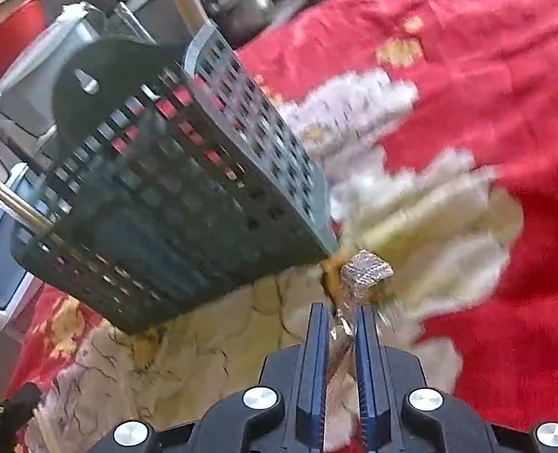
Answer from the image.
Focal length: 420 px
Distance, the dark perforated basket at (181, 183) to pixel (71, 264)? approx. 10.3 centimeters
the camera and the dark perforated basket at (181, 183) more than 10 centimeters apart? yes
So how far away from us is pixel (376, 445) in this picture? approx. 6.9 centimeters
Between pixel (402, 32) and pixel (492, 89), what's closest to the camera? pixel (492, 89)
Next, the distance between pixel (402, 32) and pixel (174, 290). approx. 26.1 centimeters
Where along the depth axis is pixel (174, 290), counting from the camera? approx. 23.9 centimeters
